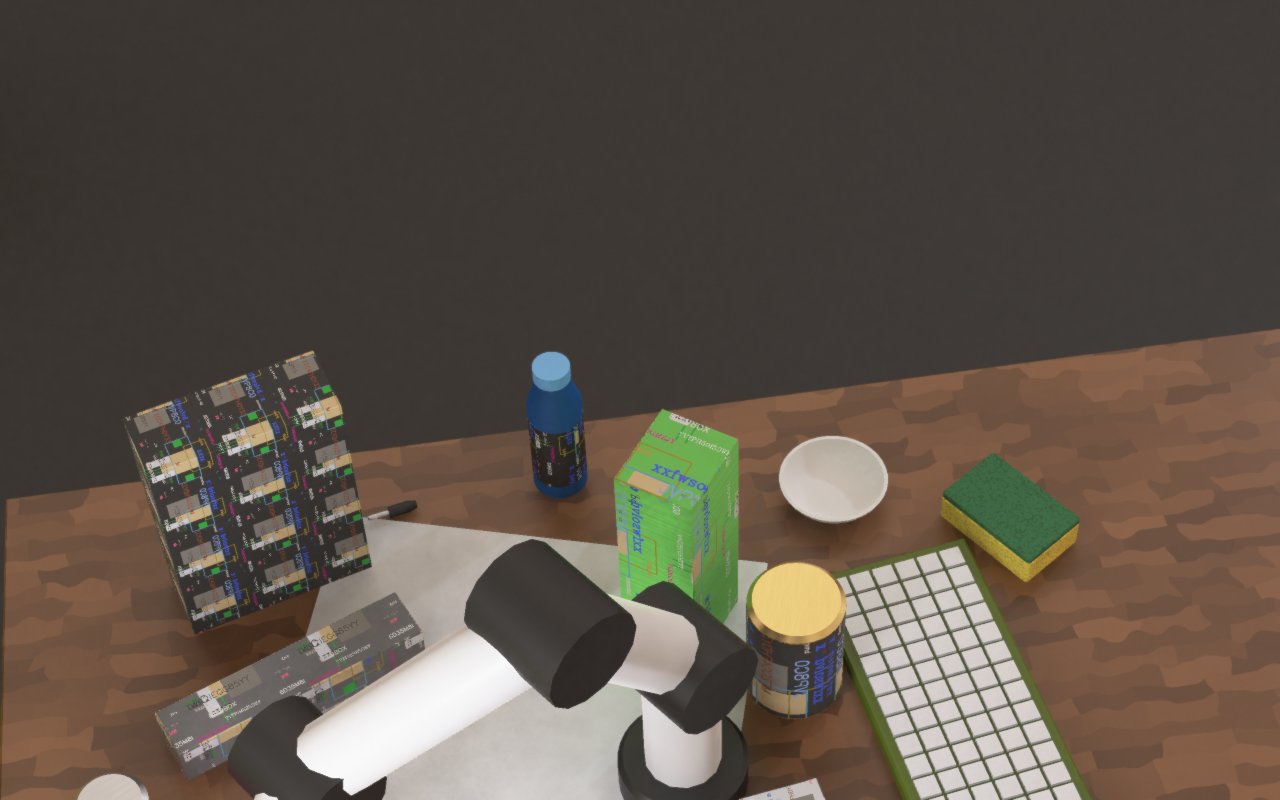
Please report the distance between the lens and the can seen at (796,639). Measure in m.
Approx. 1.8 m

The spot at pixel (797,386) is it farther from camera than the bottle seen at (556,428)?
Yes

Verify: the spot at pixel (303,282) has smaller depth from the camera than the spot at pixel (1018,541).
No

